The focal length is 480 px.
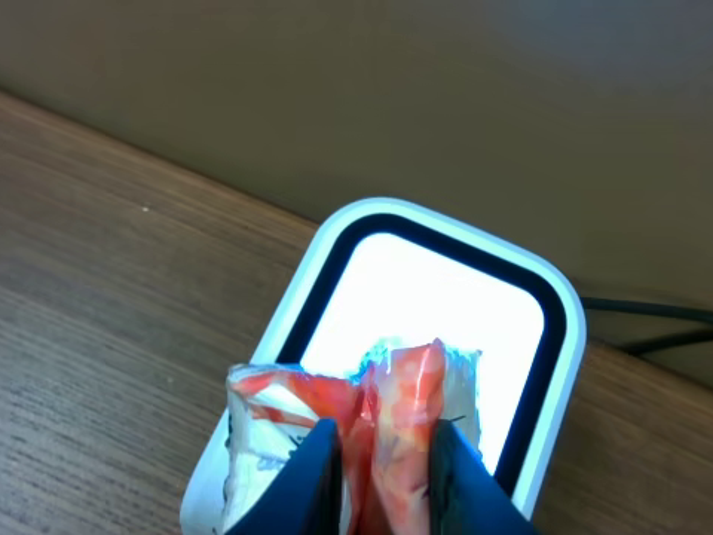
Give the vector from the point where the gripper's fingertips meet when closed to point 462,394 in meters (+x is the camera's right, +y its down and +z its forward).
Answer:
(0.016, -0.009, 0.003)

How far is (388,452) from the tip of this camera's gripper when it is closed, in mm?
12

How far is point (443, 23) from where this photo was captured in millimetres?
163

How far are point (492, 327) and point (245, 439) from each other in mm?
76

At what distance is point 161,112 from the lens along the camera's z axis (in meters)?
0.26

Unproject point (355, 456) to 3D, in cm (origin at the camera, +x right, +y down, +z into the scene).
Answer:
(0.0, 3.4, 8.7)

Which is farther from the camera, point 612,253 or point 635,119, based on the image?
point 612,253

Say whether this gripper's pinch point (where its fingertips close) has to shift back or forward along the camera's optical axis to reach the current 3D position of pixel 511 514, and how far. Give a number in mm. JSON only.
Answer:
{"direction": "back", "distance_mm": 36}

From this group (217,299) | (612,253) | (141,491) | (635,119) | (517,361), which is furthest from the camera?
(217,299)

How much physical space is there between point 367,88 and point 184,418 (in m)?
0.15

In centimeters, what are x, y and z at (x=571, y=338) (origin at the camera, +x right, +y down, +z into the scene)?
(6.4, 2.1, 13.9)

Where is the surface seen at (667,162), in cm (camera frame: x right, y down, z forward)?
(11.1, -3.7, 16.4)

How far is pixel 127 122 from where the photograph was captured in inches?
10.82

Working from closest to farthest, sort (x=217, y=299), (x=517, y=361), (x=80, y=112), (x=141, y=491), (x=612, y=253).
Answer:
(x=517, y=361) < (x=141, y=491) < (x=612, y=253) < (x=217, y=299) < (x=80, y=112)

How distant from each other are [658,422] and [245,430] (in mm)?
206

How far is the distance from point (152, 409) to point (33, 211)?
125mm

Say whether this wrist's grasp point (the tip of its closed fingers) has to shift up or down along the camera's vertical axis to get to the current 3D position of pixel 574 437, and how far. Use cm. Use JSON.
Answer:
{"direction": "down", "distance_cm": 4.2}

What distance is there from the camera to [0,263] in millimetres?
229

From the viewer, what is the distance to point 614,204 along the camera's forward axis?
0.609ft

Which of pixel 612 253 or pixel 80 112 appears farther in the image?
pixel 80 112

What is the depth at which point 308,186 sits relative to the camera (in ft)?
0.83

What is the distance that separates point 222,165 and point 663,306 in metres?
0.23

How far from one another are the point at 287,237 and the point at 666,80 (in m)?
0.18

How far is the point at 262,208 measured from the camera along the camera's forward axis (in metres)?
0.27

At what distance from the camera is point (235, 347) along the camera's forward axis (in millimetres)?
218

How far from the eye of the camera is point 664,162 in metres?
0.17
